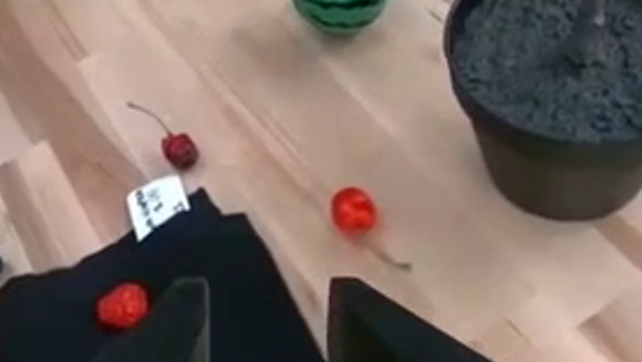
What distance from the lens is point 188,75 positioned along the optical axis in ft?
1.656

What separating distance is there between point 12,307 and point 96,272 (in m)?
0.051

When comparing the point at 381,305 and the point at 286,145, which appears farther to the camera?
the point at 286,145

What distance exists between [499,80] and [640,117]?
0.060 m

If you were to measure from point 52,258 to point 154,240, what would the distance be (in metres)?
0.070

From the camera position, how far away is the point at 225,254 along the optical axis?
41.7 cm

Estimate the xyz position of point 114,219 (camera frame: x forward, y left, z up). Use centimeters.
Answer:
(45.1, 12.7, -2.4)

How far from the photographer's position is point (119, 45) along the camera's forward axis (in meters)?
0.531

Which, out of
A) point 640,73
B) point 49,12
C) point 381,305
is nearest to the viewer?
point 381,305

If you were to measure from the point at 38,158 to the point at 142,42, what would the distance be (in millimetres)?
113

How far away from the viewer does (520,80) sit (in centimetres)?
35.8

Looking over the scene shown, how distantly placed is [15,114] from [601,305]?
1.276ft

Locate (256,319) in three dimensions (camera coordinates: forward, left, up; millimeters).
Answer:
(392, 35, -72)

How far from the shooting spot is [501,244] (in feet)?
1.335

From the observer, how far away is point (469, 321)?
387 mm

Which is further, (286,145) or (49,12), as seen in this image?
(49,12)

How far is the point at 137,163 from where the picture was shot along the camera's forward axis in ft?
1.545

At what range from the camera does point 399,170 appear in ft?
1.444

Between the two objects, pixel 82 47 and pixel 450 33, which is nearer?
pixel 450 33

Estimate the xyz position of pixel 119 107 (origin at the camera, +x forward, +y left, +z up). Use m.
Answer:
(0.499, 0.138, 0.050)

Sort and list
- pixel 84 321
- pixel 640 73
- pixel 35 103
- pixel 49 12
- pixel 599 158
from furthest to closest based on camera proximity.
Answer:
pixel 49 12 > pixel 35 103 > pixel 84 321 > pixel 640 73 > pixel 599 158

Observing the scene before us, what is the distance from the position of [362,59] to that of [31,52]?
25.1 cm

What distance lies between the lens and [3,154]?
1.618ft
